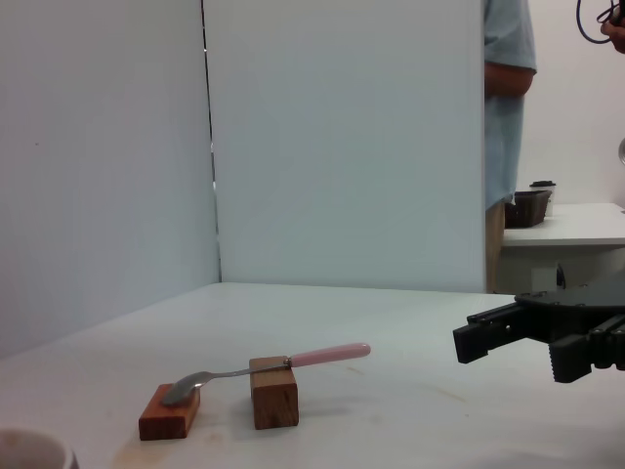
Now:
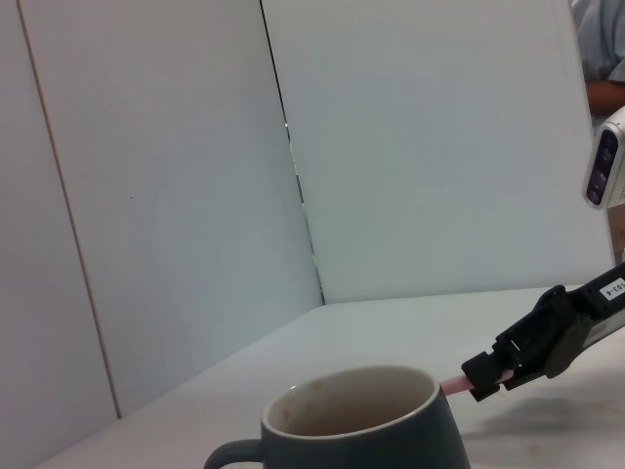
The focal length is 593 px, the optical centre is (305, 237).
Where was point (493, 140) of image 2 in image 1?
[398, 150]
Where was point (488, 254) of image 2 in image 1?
[379, 255]
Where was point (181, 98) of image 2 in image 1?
[103, 53]
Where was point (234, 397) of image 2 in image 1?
[113, 355]
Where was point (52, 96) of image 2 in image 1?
out of view
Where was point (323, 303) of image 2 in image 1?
[220, 280]
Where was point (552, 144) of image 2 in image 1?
[448, 162]
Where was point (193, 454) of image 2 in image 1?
[60, 402]
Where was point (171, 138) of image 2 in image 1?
[87, 91]
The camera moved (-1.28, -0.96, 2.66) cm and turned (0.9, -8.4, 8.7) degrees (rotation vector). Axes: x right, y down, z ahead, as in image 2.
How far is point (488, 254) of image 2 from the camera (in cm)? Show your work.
Same point in image 1: (379, 255)
Lens distortion: small
Without the rotation = (379, 255) rotated by (-0.9, 8.4, -8.7) degrees = (472, 247)
Disparity in x = 472 - 488 = -16 px
Pixels from centre = 472 - 305 = 167 px
Depth = (focal length * move right - pixels from centre * move ahead) / disparity = (593 * (-1.28) - 167 * 2.66) / (-16) = (-759.04 - 444.22) / (-16) = -1203.26 / (-16) = 75.2 cm
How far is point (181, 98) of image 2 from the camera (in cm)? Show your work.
Same point in image 1: (103, 53)
Lens distortion: small
Without the rotation = (103, 53) rotated by (-0.9, 8.4, -8.7) degrees = (173, 95)
Disparity in x = 173 - 181 = -8 px, too small to triangulate
Depth ≈ 70.9 cm
